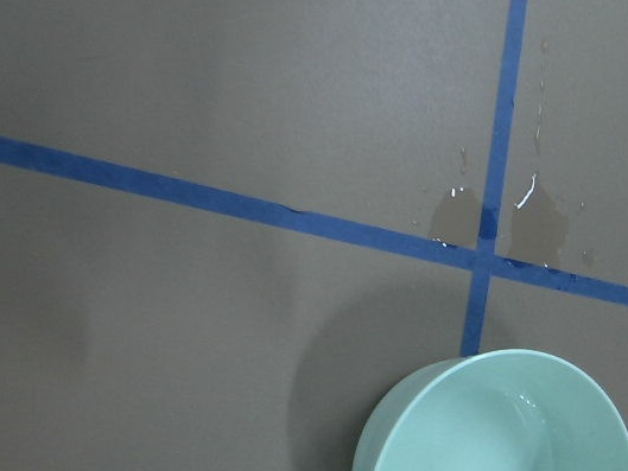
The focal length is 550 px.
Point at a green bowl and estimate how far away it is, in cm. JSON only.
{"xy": [506, 432], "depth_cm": 25.1}
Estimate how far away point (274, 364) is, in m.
0.23
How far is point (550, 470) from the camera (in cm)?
25.1
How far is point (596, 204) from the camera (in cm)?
28.1
